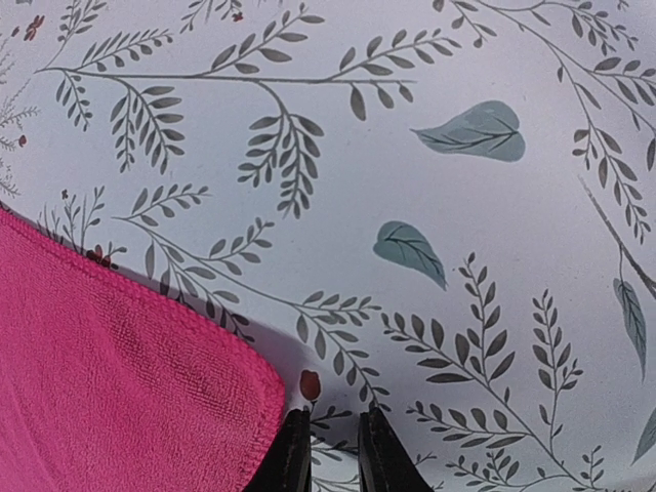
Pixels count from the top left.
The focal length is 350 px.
Estimate the distance that separates the spot at pixel (45, 109) and the spot at pixel (597, 233). Measure in centimetres. A rough figure will do.
=> 21 cm
How far is the spot at pixel (563, 188) from where the picture was taken in centimetres? A rough figure will do.
=> 9 cm
Quick one: the spot at pixel (527, 163) nearer the lens than the spot at pixel (38, 302)?
=> yes
Depth estimate for the spot at pixel (597, 233), please. Measure in centimetres. A rough figure will do.
=> 8 cm
How far away from the viewer does the spot at pixel (45, 109) sit in centimetres? A rough figure will do.
=> 11 cm
how far apart the spot at pixel (38, 302) and the spot at pixel (118, 185)
Measure in centimetres. A rough figure will do.
=> 7 cm
What distance separates the spot at pixel (270, 385) from the camera in centimetres? A rough figure will do.
=> 10 cm
What is the depth value of the spot at pixel (118, 185) in centimetres? A rough figure will do.
=> 10 cm
